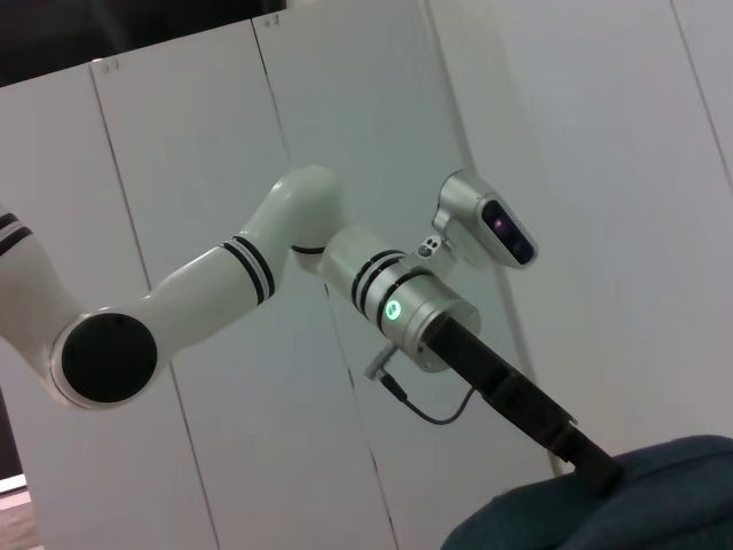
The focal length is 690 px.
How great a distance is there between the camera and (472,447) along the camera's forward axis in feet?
5.207

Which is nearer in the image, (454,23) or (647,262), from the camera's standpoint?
(647,262)

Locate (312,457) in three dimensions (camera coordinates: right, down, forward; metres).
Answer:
(-0.143, 0.415, 1.596)

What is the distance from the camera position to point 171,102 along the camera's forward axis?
157.0 cm

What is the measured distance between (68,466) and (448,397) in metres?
0.875

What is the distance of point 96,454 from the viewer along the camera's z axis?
5.201 ft

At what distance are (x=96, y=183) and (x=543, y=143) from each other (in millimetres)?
1009

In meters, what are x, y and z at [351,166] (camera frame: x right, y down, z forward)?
(-0.053, -0.252, 1.577)

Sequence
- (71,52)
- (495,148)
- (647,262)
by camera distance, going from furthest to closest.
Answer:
(71,52) > (495,148) > (647,262)

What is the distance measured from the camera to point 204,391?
159.6 cm

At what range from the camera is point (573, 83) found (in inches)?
37.15

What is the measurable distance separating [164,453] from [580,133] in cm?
115.7

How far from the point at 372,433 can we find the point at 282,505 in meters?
0.264

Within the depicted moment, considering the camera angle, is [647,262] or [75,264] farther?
[75,264]

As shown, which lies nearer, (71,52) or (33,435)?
(33,435)

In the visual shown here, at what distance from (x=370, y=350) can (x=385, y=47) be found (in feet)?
2.250

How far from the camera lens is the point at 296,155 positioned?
1.577m

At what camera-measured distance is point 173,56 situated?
1.566 metres

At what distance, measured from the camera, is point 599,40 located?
2.786ft

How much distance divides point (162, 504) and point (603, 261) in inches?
44.96

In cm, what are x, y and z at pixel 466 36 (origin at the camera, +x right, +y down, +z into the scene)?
(17.4, -45.3, 131.0)

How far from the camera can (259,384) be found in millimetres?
1598

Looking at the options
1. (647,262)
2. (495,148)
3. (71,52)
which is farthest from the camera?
(71,52)
